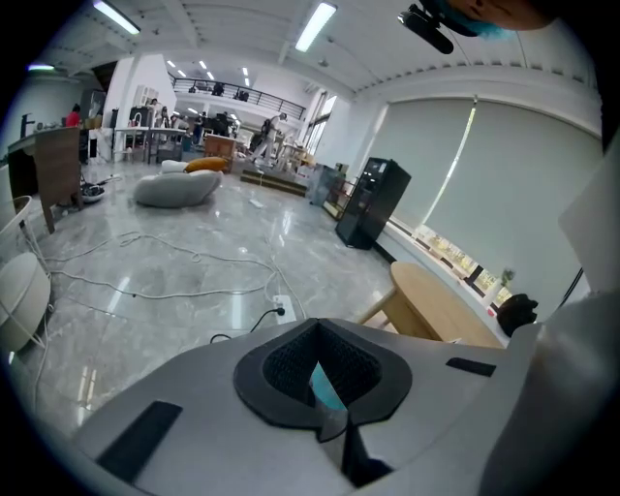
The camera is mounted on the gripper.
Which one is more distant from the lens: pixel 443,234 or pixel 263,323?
Pixel 443,234
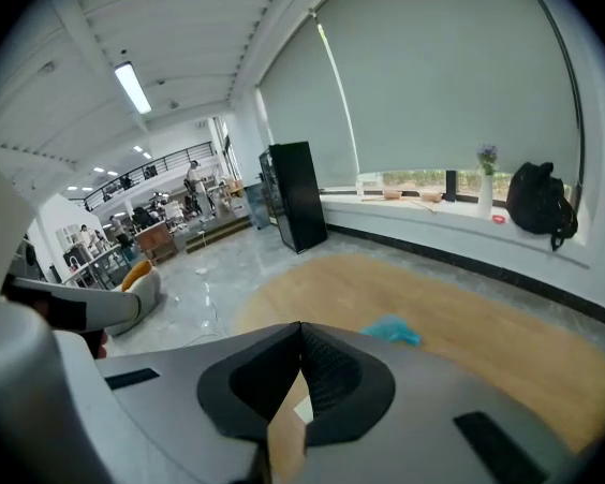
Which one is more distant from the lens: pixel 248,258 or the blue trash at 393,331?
Pixel 248,258
